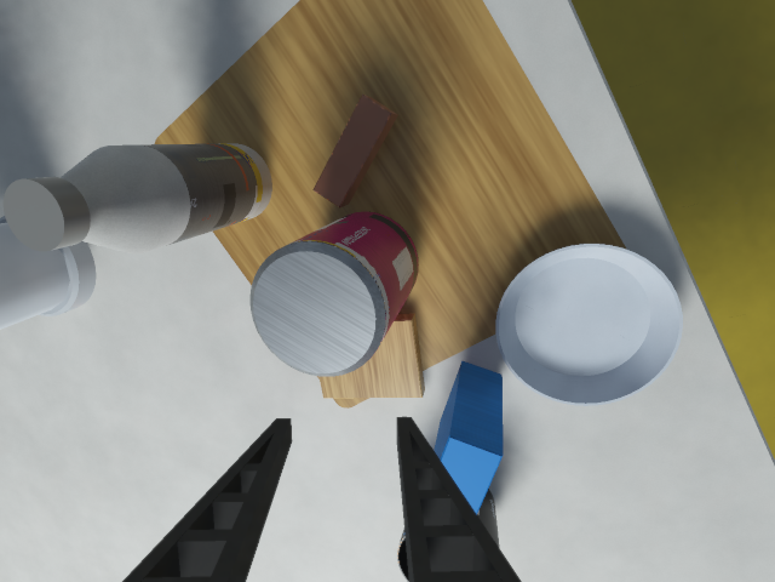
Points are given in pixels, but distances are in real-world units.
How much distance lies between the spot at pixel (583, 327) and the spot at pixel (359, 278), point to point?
About 17.2cm

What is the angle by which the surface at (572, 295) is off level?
About 0°

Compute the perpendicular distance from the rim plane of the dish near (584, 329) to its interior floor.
About 1.7cm

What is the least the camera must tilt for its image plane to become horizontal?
About 22°

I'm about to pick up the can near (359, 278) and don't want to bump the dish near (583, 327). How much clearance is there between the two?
About 5.8cm

